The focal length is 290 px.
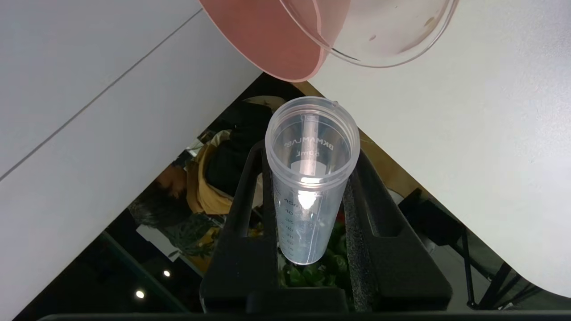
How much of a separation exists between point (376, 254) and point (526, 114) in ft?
0.704

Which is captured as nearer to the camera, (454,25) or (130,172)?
(454,25)

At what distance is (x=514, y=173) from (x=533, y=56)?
12.5 cm

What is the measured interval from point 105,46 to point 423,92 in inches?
13.13

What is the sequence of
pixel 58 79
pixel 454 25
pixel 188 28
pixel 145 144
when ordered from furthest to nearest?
pixel 145 144 > pixel 188 28 > pixel 58 79 > pixel 454 25

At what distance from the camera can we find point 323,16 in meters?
0.166

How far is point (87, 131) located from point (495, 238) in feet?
1.822

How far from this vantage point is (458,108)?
25.0 cm

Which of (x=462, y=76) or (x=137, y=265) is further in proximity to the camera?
(x=137, y=265)

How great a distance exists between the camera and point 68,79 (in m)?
0.305

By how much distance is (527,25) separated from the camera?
0.548 feet

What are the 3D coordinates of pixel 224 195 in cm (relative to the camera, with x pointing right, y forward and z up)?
(-20.5, 101.2, -12.9)

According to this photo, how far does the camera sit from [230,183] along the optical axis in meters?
1.021

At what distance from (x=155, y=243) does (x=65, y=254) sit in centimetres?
329.2

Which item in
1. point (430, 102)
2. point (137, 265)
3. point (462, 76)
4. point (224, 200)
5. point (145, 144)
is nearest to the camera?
point (462, 76)

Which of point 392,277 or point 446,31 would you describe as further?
point 446,31

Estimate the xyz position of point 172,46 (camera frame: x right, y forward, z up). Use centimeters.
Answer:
(-15.5, 40.5, 15.8)

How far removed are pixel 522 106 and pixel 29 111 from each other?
0.446m

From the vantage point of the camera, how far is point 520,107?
20.8 centimetres

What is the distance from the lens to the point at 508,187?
0.277 meters

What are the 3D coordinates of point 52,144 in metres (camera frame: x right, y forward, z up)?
(-0.285, 0.353, 0.018)

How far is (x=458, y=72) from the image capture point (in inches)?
8.80

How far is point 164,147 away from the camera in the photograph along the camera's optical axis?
62.3cm
